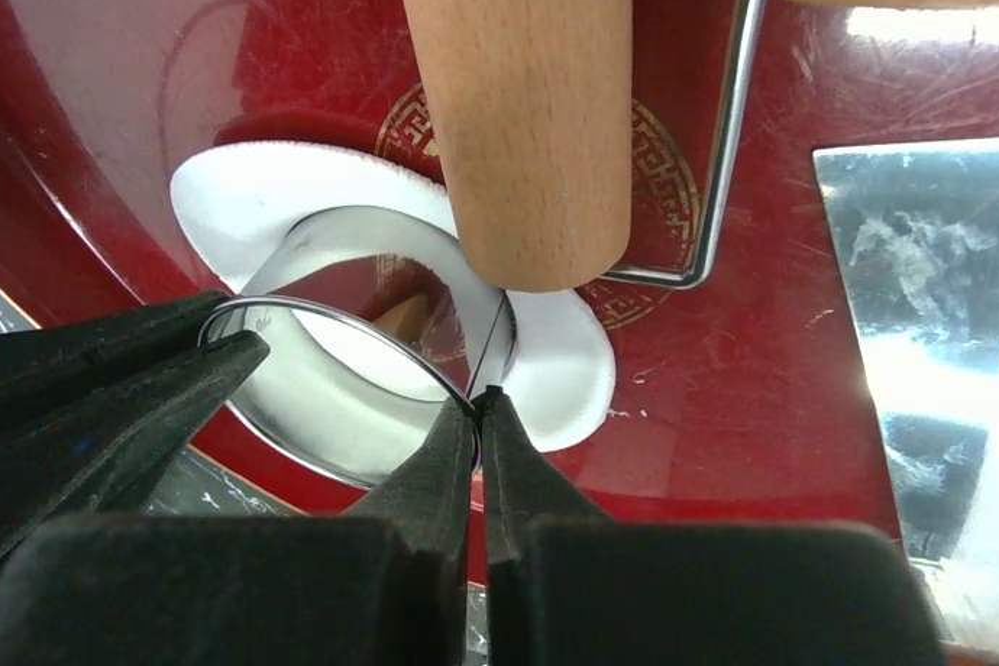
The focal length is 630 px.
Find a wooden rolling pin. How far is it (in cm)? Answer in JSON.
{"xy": [523, 32], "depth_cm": 7.8}
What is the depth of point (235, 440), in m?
0.212
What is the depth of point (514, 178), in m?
0.091
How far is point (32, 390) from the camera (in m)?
0.107
